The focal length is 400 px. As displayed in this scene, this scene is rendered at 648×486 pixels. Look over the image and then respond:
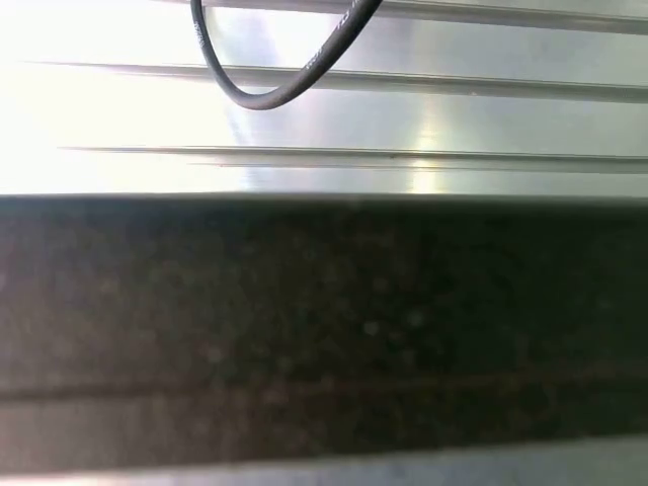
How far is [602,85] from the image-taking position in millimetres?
232

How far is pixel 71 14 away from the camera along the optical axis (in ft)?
0.624

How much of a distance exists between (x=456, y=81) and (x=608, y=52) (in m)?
0.095

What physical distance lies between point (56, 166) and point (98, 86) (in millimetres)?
44

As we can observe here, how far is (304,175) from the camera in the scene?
20.6cm

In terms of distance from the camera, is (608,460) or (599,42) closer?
(608,460)

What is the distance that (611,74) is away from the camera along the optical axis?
232 millimetres

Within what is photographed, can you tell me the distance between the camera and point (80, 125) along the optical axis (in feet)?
0.636

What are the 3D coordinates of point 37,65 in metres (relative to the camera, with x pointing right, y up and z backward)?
(-0.137, 0.089, -0.191)

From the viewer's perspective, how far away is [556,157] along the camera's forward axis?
8.90 inches

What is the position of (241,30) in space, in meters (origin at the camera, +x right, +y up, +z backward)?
(-0.041, 0.111, -0.200)

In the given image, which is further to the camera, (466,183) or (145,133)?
(466,183)

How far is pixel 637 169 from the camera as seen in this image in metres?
0.232

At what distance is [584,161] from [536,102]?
0.144 ft

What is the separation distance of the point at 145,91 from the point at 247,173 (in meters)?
0.065

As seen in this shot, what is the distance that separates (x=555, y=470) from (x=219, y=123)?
0.763ft

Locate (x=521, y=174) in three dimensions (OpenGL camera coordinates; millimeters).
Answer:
(112, 42, -223)

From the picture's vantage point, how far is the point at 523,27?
22.4 centimetres

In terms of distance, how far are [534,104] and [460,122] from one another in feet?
0.153

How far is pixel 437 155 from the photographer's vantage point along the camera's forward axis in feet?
0.714

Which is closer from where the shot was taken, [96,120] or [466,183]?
[96,120]
